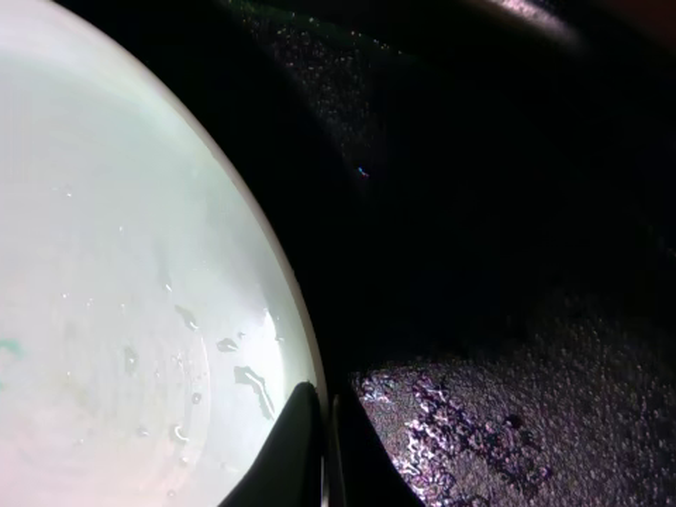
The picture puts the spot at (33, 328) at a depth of 4.6 inches.
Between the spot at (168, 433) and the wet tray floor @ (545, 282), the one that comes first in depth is the wet tray floor @ (545, 282).
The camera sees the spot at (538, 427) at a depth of 4.0 inches.
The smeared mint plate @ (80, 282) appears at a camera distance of 4.4 inches.
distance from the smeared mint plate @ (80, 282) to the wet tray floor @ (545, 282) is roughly 4.3 inches
